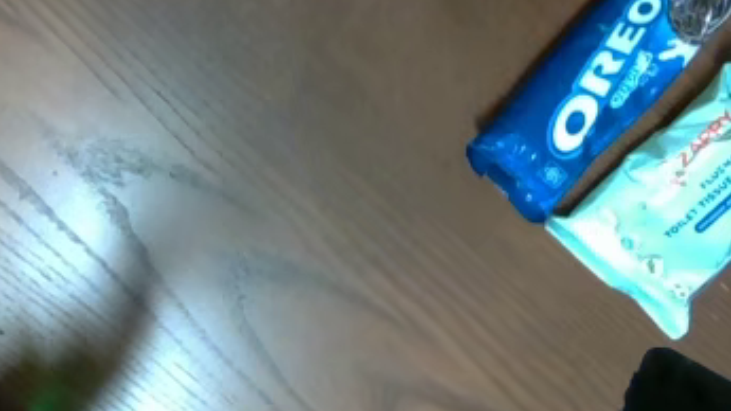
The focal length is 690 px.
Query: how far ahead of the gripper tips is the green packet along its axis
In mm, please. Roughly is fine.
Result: 214
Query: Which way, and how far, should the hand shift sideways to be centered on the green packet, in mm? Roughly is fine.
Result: 205 right
